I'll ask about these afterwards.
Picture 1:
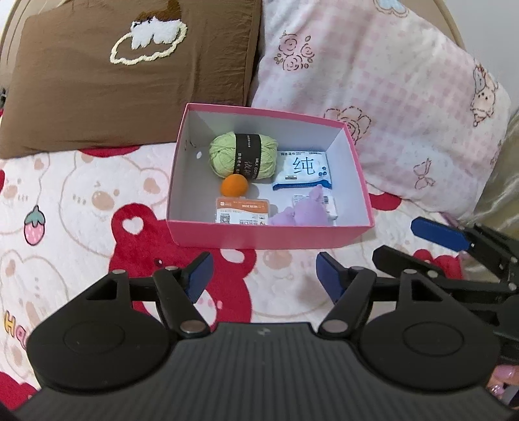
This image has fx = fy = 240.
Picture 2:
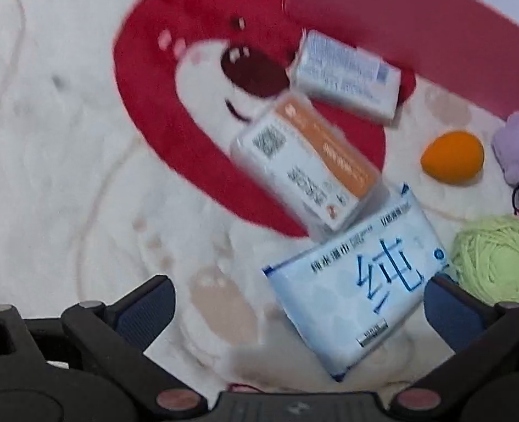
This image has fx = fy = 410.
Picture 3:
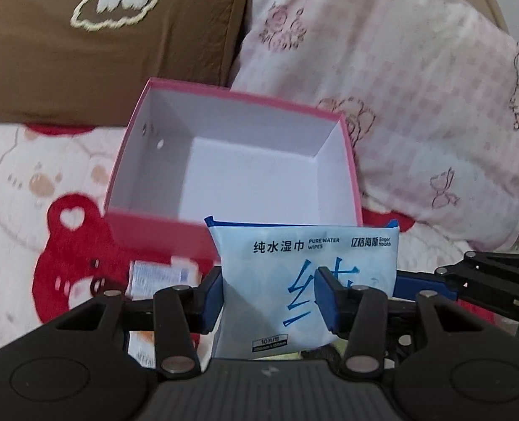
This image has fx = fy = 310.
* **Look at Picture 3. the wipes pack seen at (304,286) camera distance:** 14.5 cm
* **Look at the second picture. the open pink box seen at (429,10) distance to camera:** 23.3 cm
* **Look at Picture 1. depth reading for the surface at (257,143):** 38.5 cm
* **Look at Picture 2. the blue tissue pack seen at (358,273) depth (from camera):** 24.5 cm
